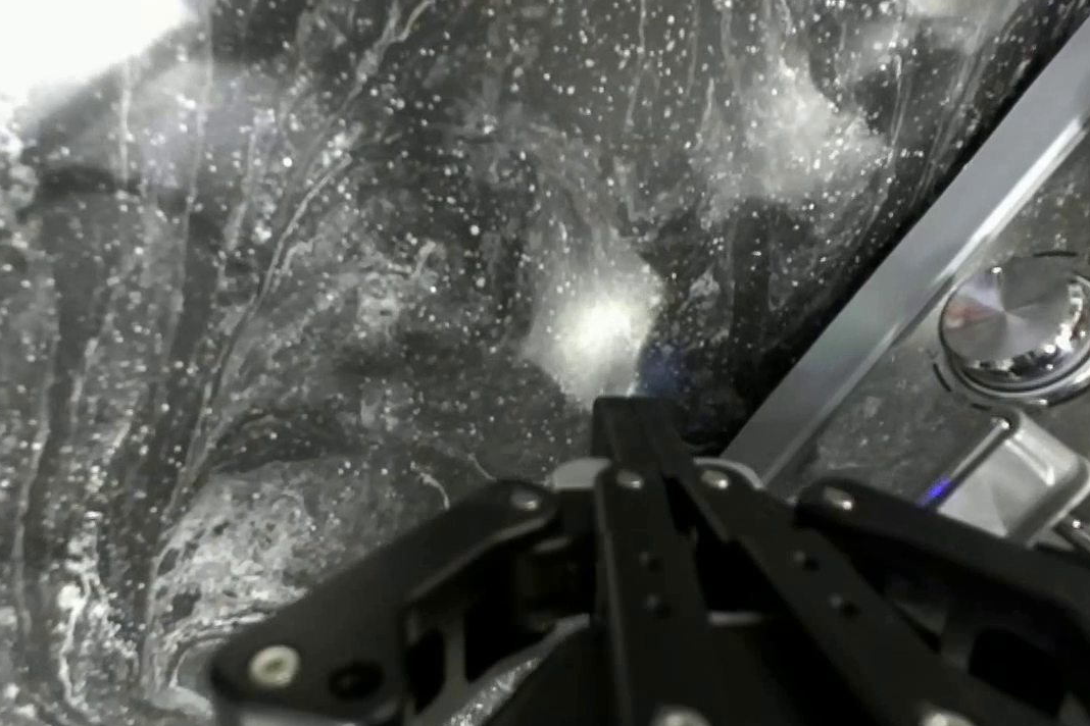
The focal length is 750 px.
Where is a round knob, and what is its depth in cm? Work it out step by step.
Position in the image: (1021, 314)
Opposite edges: (992, 267), (1050, 383)
Size in the image = √((1050 - 992)² + (383 - 267)²) = 130 px
Real size ≈ 2.8 cm
Depth = focal length × real size / size in the image = 750 × 2.8 / 130 = 16.2 cm
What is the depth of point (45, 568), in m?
0.20
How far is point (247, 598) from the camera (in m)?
0.22
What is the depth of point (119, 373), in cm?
18.1
